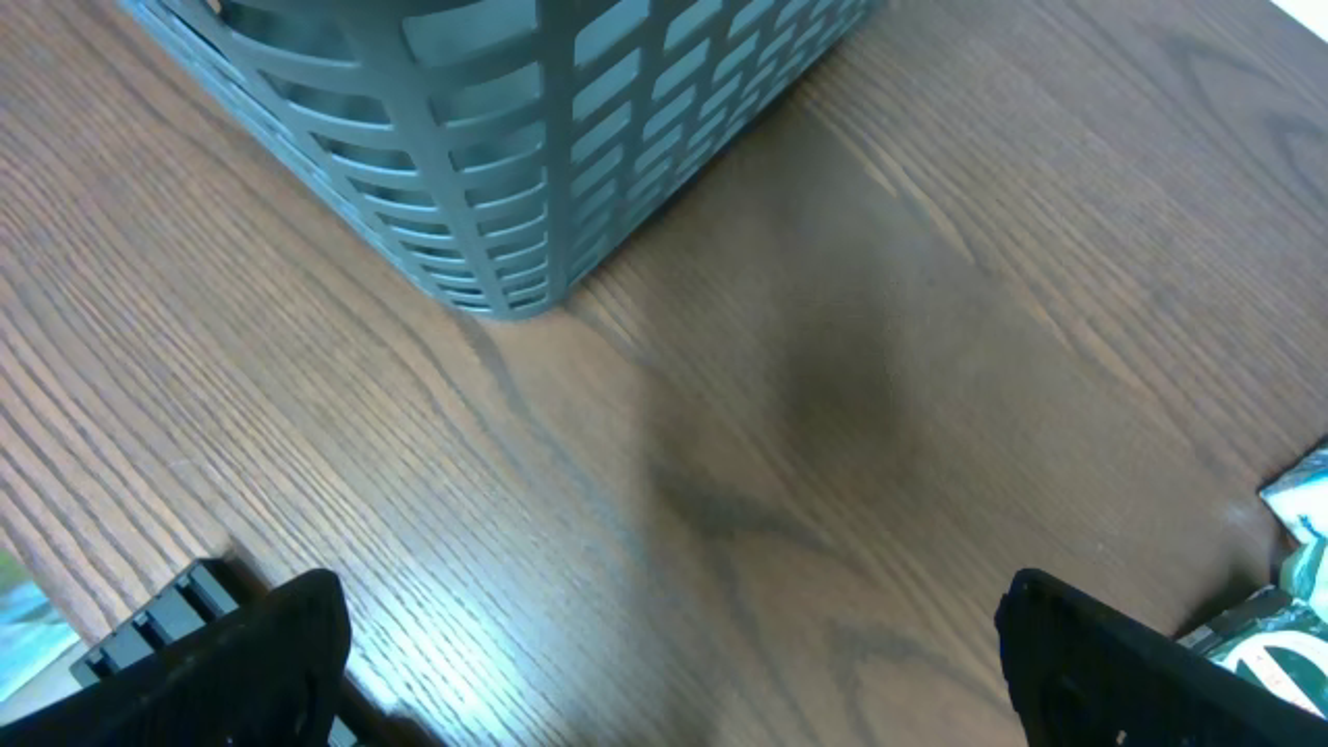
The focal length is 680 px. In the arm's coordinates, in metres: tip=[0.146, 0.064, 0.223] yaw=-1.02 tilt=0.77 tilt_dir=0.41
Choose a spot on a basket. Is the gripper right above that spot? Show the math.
Basket: at (490, 125)
Going straight down, the gripper lands at: (599, 594)
Error right in the image ≈ -0.037 m
Error up in the image ≈ 0.106 m
Image right, in the arm's axes = (cos(yaw), sin(yaw)) = (cos(-1.02), sin(-1.02)) = (0.523, -0.852)
Image up, in the arm's axes = (-sin(yaw), cos(yaw)) = (0.852, 0.523)
Move = error right × image right + error up × image up = -0.037 × (0.523, -0.852) + 0.106 × (0.852, 0.523) = (0.071, 0.087) m
Target = tip + move = (0.146, 0.064) + (0.071, 0.087) = (0.217, 0.151) m
Distance to move = √(0.071² + 0.087²) = 0.112 m
Lined up (within 0.02 m)? 0.112 ≥ 0.02, so no
